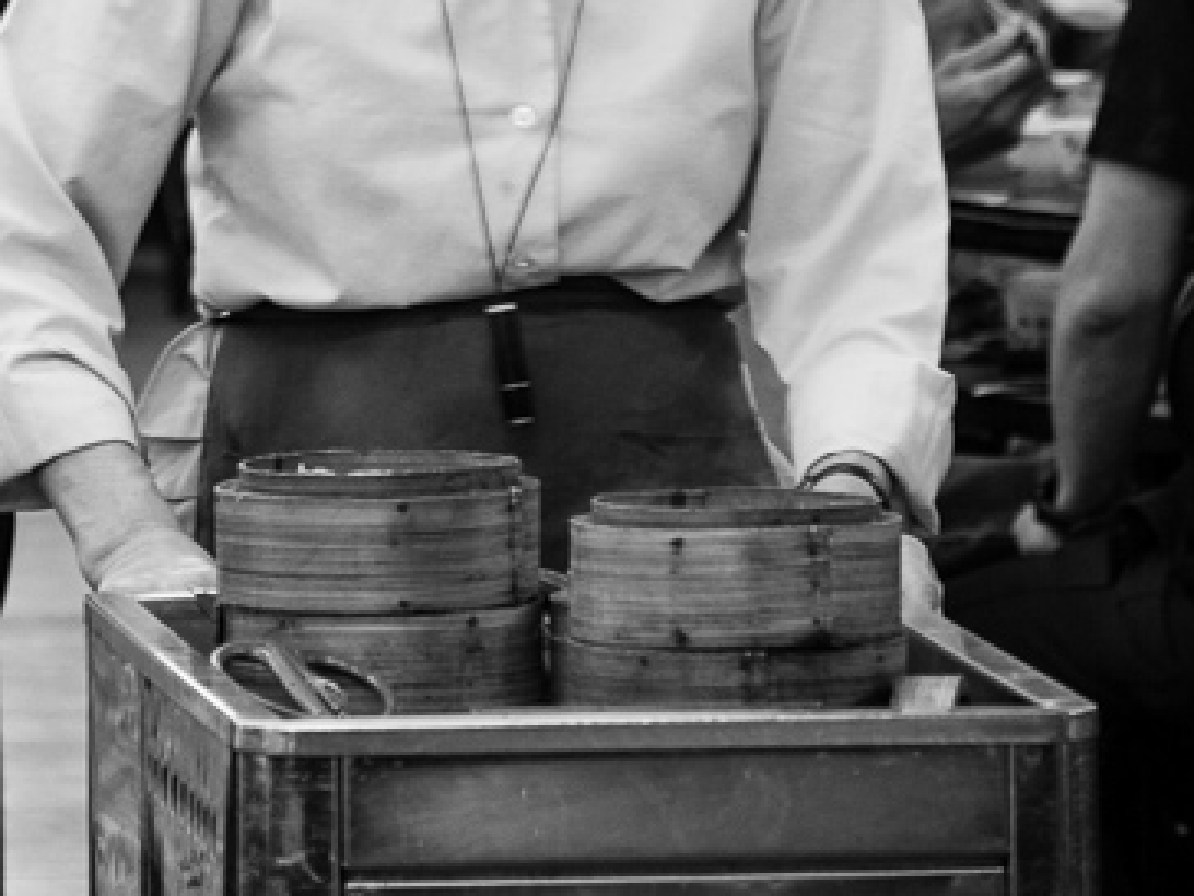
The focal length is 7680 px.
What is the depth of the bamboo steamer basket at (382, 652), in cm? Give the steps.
Opposite edges: (218, 662), (544, 658)
Physical span ≈ 18.8 cm
Apparent span = √((544 - 218)² + (662 - 658)²) = 326 px
Depth = focal length · physical span / apparent span = 7680 · 18.8 / 326 = 442.9 cm
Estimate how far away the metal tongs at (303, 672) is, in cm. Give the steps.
Opposite edges: (212, 652), (392, 710)
Physical span ≈ 10.7 cm
Apparent span = √((392 - 212)² + (710 - 652)²) = 189 px
Depth = focal length · physical span / apparent span = 7680 · 10.7 / 189 = 434.8 cm
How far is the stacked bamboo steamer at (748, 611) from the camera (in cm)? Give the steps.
Opposite edges: (555, 607), (902, 607)
Physical span ≈ 19.7 cm
Apparent span = 902 - 555 = 347 px
Depth = focal length · physical span / apparent span = 7680 · 19.7 / 347 = 436.0 cm
